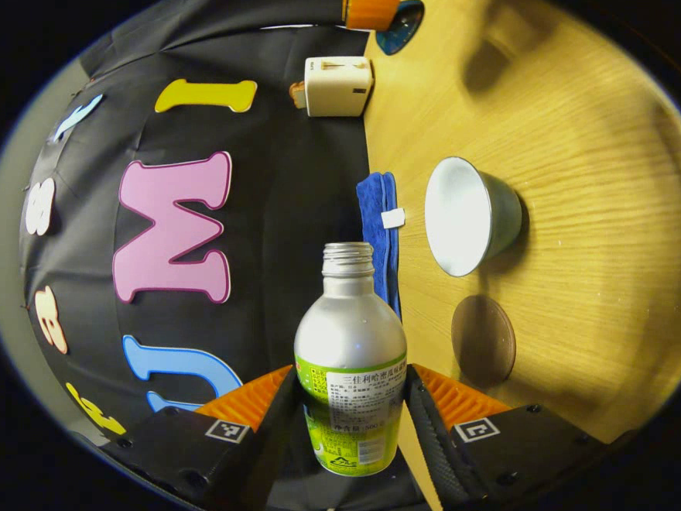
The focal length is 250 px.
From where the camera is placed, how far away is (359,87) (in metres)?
0.493

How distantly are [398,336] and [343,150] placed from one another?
0.620 m

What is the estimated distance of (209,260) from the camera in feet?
1.567

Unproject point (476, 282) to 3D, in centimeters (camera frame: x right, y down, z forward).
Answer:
(12.8, 2.9, 20.8)

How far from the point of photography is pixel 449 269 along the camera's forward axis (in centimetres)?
15.5

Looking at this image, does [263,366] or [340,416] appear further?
[263,366]

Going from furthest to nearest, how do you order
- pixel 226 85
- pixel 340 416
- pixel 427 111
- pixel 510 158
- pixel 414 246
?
pixel 226 85 > pixel 414 246 > pixel 427 111 > pixel 510 158 > pixel 340 416

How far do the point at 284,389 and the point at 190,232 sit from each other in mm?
497

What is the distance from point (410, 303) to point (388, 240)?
14.1 centimetres

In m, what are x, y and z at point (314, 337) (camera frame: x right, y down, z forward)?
(-0.012, 0.044, 0.109)

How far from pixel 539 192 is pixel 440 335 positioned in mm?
226

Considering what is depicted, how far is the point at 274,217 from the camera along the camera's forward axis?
54.2 centimetres

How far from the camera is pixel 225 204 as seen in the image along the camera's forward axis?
513 millimetres

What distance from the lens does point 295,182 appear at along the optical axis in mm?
571

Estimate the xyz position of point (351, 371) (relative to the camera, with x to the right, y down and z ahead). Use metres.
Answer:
(0.005, 0.059, 0.099)

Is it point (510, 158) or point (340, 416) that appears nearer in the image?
point (340, 416)

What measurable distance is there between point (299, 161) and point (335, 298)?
22.10 inches

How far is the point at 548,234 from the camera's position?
11.7cm

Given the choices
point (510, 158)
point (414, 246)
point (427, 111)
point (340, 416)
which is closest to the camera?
point (340, 416)

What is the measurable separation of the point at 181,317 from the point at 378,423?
504mm

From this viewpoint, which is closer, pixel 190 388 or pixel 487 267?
pixel 487 267

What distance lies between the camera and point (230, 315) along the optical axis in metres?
0.475

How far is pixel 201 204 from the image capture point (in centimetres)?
49.6
